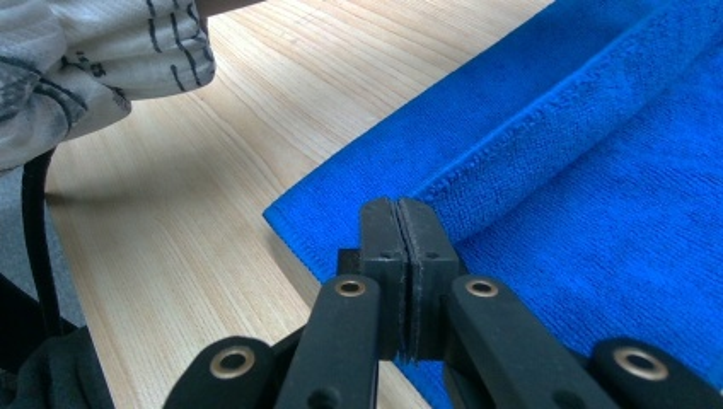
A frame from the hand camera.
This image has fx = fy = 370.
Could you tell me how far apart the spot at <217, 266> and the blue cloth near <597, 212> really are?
Roughly 0.180 m.
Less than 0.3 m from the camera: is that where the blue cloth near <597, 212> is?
Yes.
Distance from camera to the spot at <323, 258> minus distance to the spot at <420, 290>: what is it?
Roughly 0.093 m.
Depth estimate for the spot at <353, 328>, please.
Roughly 0.060 m.
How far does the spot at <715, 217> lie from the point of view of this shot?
Roughly 0.143 m.
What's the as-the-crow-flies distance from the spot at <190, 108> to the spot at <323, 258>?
Roughly 0.167 m.
